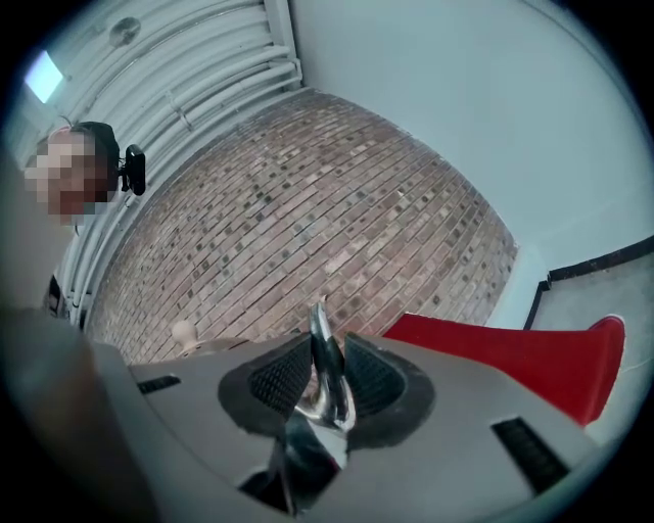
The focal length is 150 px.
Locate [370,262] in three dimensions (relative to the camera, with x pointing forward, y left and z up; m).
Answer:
(0.623, -0.183, -0.011)

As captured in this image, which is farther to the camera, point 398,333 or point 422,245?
point 422,245

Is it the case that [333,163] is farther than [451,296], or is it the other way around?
[333,163]

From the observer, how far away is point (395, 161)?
74.6 cm

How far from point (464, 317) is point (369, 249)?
55.8cm

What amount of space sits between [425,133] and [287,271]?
1184mm

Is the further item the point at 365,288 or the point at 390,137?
the point at 390,137

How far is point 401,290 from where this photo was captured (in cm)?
59.0

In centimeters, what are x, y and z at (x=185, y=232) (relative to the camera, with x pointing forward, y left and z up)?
(69.9, 81.3, 15.6)

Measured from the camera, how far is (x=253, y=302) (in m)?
0.601

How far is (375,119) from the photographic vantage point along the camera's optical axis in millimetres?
854

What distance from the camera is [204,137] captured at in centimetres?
89.9

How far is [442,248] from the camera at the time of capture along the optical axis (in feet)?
2.041

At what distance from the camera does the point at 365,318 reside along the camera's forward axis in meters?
0.572

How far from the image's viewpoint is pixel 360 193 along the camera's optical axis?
0.701 meters

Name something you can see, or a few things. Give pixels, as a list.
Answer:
- thin steel spout (323, 358)

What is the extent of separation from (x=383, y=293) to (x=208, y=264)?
816 millimetres

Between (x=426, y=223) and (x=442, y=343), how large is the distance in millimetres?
566
